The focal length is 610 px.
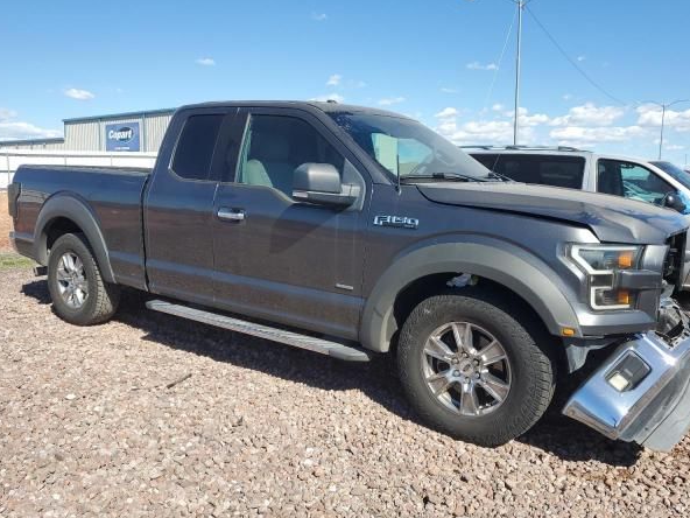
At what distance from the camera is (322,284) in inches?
154

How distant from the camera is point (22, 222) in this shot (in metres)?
6.08

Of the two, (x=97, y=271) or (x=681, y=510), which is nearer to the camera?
(x=681, y=510)

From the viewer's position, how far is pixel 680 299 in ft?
23.9

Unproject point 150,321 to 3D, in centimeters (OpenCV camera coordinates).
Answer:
(-187, 60, 590)

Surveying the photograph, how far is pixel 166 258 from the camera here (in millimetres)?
4779

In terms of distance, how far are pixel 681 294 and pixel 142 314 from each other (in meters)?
6.19

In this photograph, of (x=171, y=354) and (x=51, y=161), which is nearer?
(x=171, y=354)

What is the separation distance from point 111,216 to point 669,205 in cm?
558

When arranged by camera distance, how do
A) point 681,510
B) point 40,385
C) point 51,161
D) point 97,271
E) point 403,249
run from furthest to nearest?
point 51,161 > point 97,271 > point 40,385 > point 403,249 > point 681,510

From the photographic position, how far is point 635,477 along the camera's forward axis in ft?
10.5

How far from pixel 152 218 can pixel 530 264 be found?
2.98 metres

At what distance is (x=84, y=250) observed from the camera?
545 centimetres

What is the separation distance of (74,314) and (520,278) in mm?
4225

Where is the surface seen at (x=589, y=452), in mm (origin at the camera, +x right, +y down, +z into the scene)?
(1382, 1092, 3476)

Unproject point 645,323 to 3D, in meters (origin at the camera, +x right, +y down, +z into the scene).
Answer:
(1.54, 0.33, 3.15)

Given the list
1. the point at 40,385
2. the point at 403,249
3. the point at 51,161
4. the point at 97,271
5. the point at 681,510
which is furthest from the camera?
the point at 51,161

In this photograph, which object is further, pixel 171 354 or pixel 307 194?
pixel 171 354

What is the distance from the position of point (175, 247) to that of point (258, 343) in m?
1.10

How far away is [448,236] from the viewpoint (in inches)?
135

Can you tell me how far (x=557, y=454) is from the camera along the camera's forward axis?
11.2 ft

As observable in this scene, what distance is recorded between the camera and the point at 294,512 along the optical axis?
2.86 meters

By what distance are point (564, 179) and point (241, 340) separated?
4.30 m
